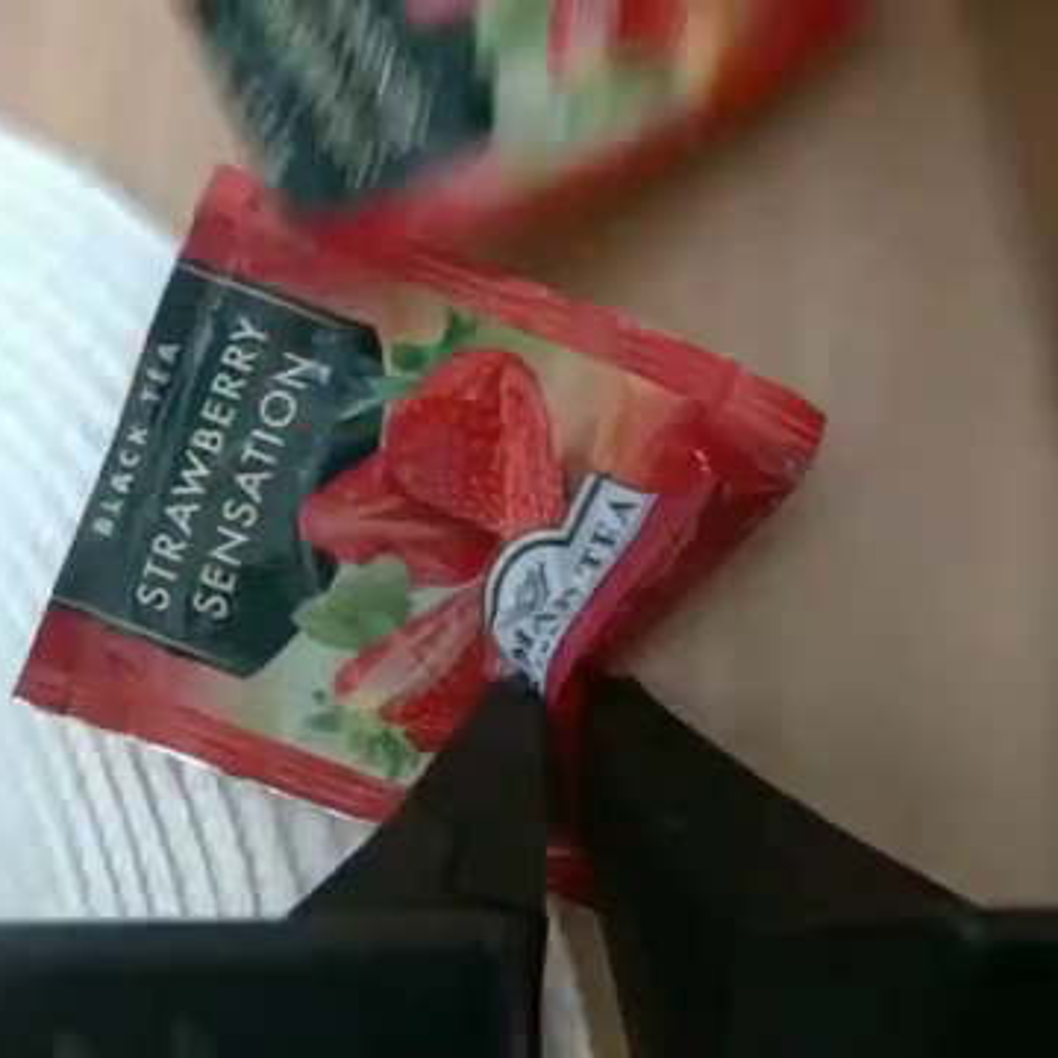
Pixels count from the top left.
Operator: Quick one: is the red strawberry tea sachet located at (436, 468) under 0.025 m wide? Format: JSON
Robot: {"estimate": false}
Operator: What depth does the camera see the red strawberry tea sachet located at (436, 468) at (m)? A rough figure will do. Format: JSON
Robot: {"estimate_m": 0.10}
